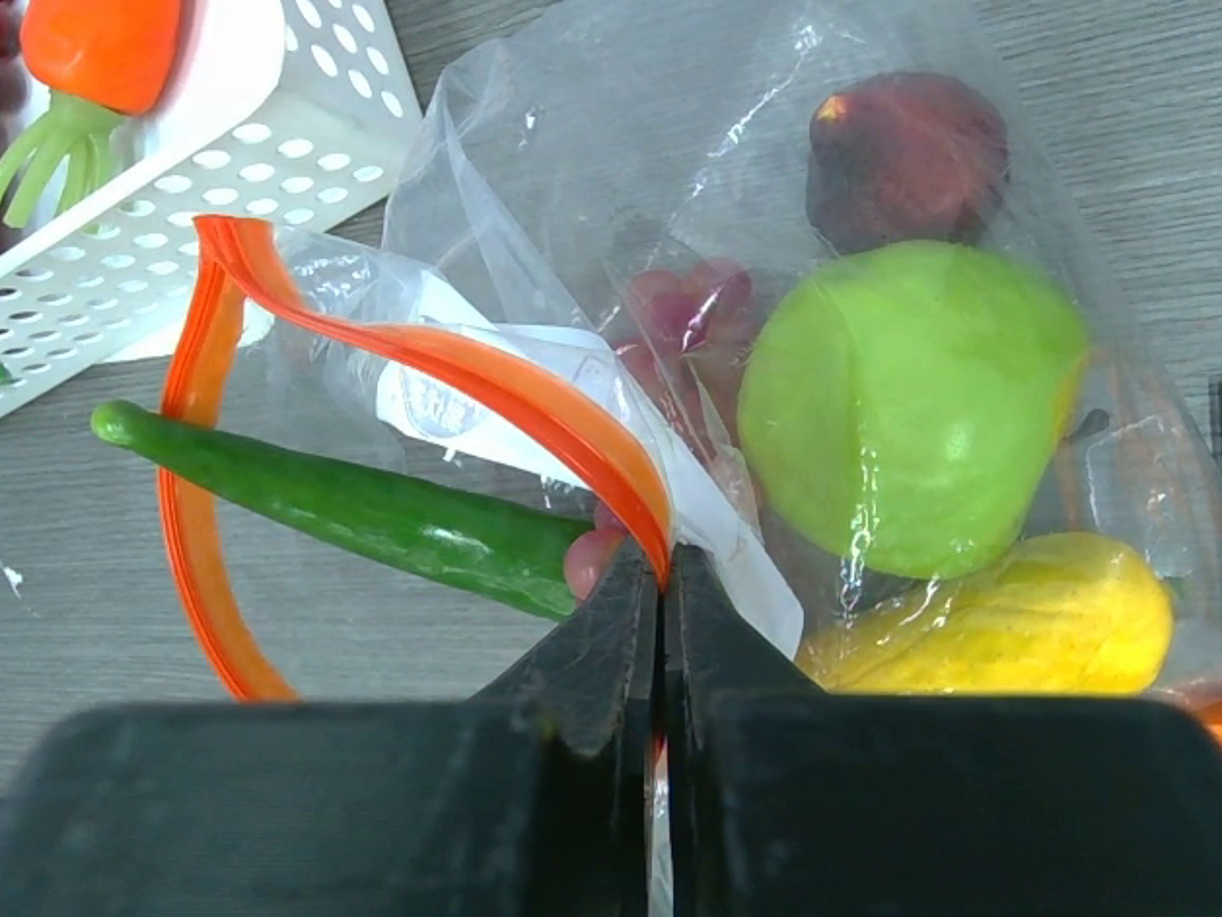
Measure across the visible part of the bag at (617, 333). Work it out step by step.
Actual size ≈ 22.6 cm
Edge pixels: (194, 316), (1147, 355)
Size in pixels = √((1147 - 194)² + (355 - 316)²) = 954 px
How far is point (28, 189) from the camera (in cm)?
28.8
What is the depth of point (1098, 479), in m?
0.214
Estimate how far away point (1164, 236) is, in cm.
21.7
